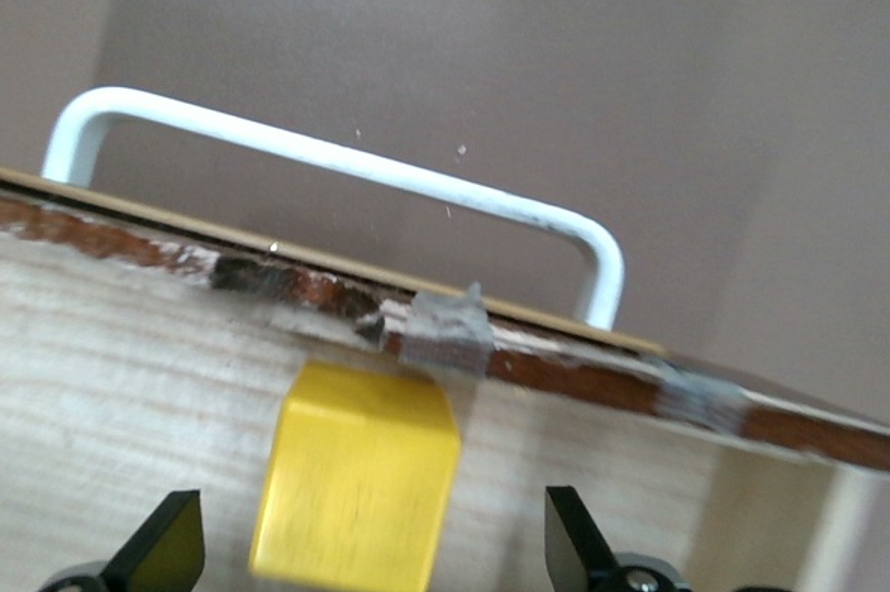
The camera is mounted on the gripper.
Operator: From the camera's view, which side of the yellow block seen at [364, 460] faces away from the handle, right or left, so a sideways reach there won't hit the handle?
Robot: right
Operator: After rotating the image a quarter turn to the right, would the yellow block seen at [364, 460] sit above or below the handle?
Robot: below
